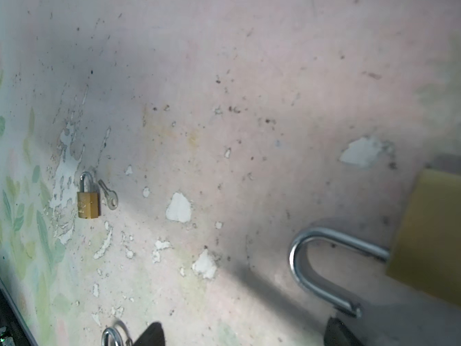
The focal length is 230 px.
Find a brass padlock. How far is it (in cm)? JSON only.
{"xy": [88, 195], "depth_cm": 18.2}
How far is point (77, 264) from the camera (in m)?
0.218
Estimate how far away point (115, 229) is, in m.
0.179
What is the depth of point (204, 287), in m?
0.133
